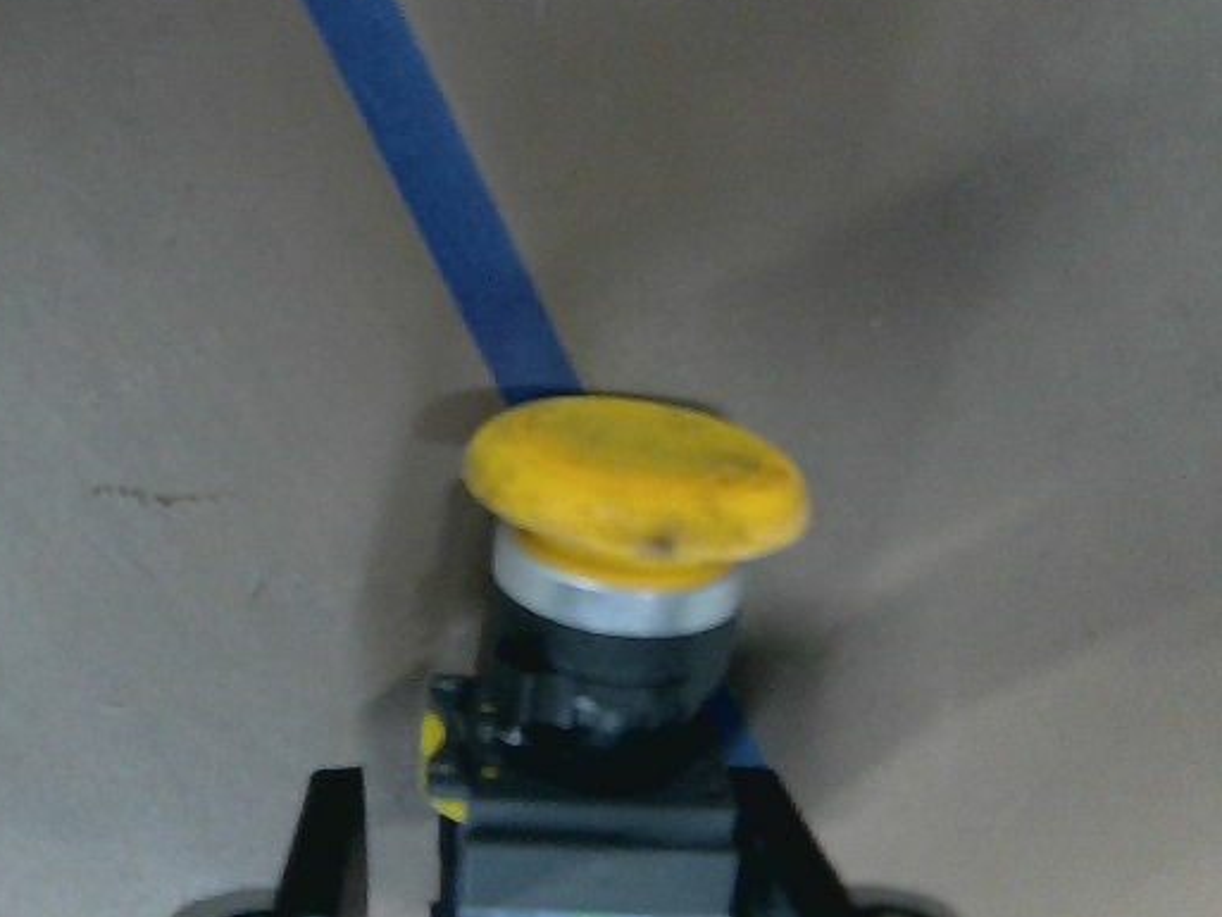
Measured end to end, the yellow cap is approximately 4 cm.
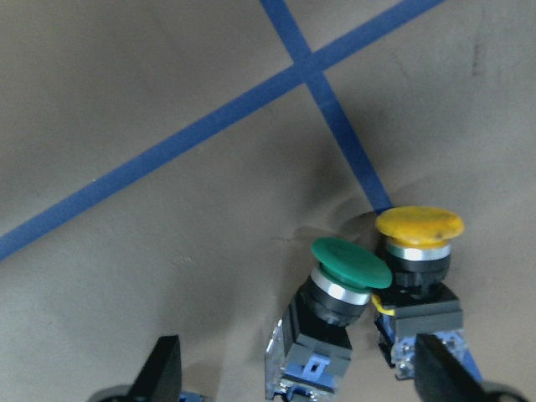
Measured end to end, the green cap at (348, 265) is approximately 4 cm.
